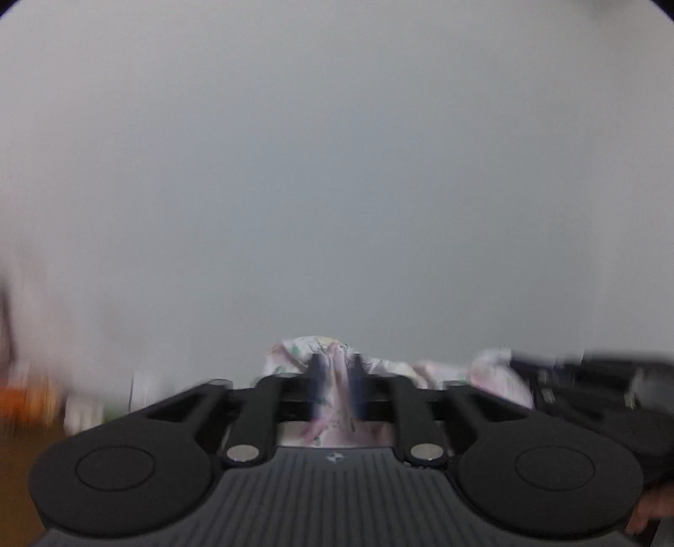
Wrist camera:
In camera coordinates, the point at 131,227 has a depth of 0.46 m.
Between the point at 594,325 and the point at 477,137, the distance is 0.76 m.
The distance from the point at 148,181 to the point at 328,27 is 0.45 m.
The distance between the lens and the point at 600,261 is 0.74 m.
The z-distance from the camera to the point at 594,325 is 0.80 m.
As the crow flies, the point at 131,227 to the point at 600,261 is 1.22 m.
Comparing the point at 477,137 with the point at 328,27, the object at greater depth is the point at 477,137.
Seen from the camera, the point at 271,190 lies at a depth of 0.52 m.
